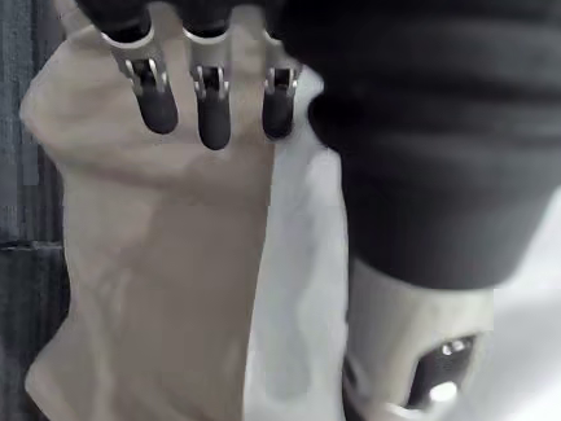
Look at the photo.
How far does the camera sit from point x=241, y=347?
approx. 234 millimeters
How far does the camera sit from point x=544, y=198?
approx. 64 millimeters
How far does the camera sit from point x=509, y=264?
approx. 68 millimeters
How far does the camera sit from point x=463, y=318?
approx. 68 millimeters
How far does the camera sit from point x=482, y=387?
approx. 175 millimeters
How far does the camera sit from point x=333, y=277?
approx. 180 millimeters
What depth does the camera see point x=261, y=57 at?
approx. 202 millimeters
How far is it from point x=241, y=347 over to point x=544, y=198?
approx. 199 millimeters
